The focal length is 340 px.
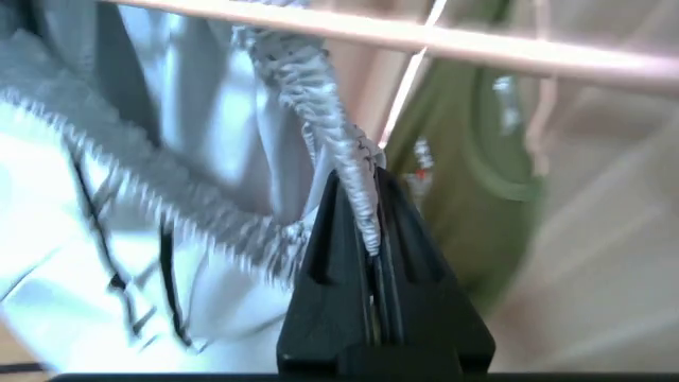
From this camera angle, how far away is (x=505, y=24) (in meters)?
0.468

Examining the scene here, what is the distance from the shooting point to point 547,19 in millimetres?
435

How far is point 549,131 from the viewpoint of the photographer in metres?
0.529
